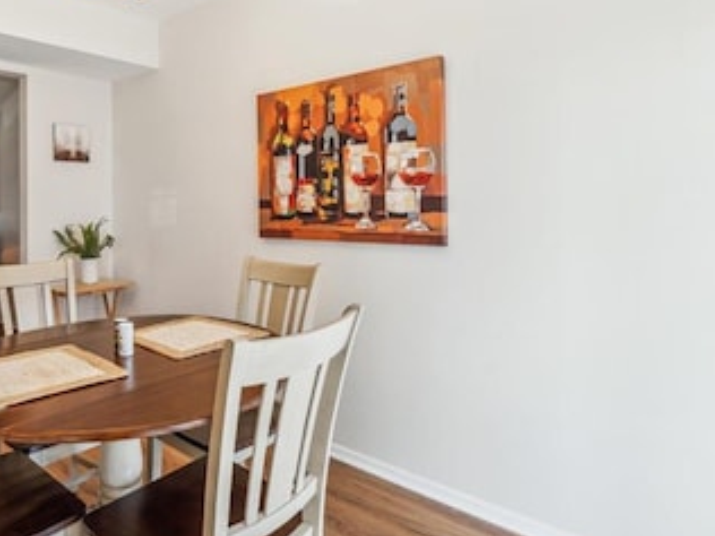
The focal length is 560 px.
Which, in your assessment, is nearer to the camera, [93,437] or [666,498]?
[93,437]

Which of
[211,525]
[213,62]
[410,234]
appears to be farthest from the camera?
[213,62]

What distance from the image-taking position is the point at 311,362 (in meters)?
1.14

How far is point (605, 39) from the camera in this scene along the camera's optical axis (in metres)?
1.97

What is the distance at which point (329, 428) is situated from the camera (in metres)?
1.39

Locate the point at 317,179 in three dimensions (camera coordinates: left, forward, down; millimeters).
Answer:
(213, 2663, -439)

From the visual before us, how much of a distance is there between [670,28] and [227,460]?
1.85 m

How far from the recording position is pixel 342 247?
8.78 feet

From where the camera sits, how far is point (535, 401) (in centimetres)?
224

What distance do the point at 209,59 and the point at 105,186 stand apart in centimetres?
137

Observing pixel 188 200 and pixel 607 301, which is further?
pixel 188 200

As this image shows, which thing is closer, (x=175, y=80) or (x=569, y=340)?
(x=569, y=340)

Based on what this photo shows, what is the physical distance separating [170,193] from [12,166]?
5.96ft

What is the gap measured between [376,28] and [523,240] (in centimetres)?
113

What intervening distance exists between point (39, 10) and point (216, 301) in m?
1.95

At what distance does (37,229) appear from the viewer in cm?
345

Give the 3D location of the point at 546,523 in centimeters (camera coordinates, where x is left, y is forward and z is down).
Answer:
(-64, 227, 90)

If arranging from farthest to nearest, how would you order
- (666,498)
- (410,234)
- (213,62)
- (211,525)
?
(213,62)
(410,234)
(666,498)
(211,525)

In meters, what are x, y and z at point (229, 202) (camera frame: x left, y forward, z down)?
(0.76, 3.10, -0.39)

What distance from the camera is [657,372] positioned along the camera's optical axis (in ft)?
6.61

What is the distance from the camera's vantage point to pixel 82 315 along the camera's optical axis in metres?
3.81

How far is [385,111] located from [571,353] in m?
1.18

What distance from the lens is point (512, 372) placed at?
7.48 ft
